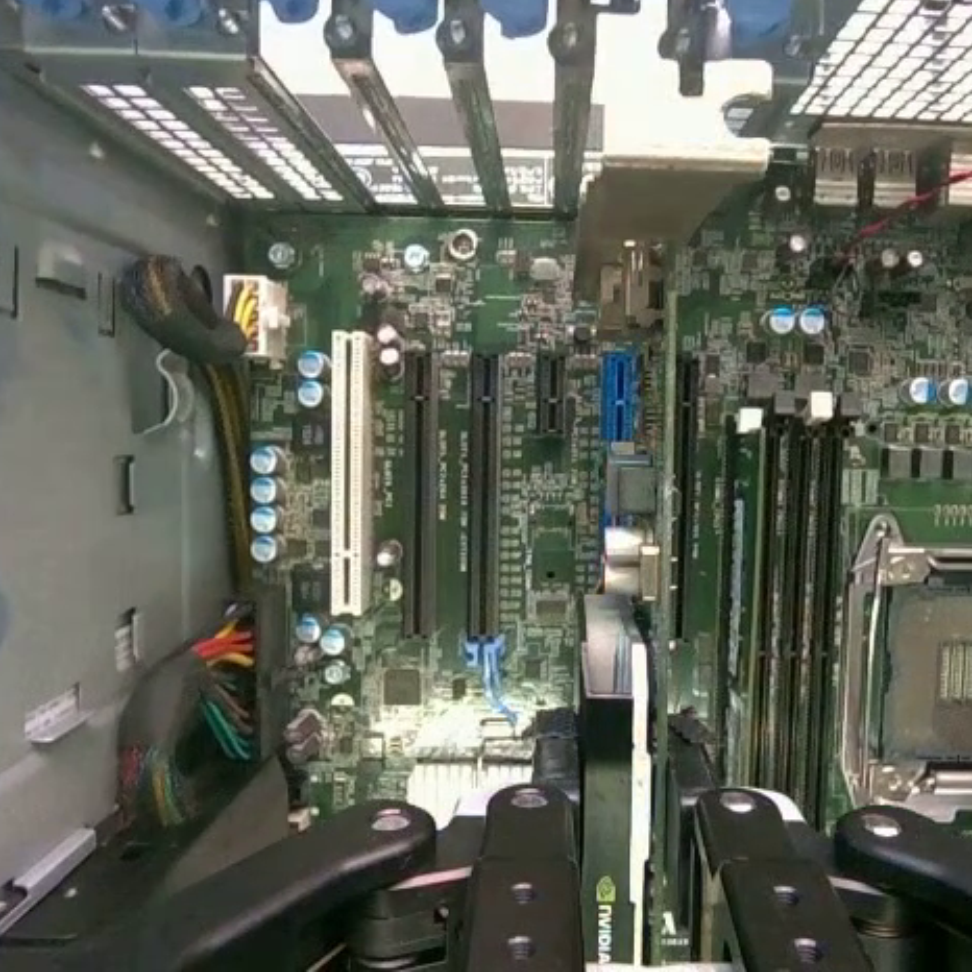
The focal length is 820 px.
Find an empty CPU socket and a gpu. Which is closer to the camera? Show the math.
Empty CPU socket: pixel (960, 668), depth: about 26.9 cm
Gpu: pixel (616, 766), depth: about 12.9 cm
Comparison: 12.9 < 26.9
Answer: gpu
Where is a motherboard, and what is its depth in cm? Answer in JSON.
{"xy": [539, 282], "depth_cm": 25.8}
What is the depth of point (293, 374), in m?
0.256
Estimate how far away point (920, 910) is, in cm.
9.3
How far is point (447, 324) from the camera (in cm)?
25.8
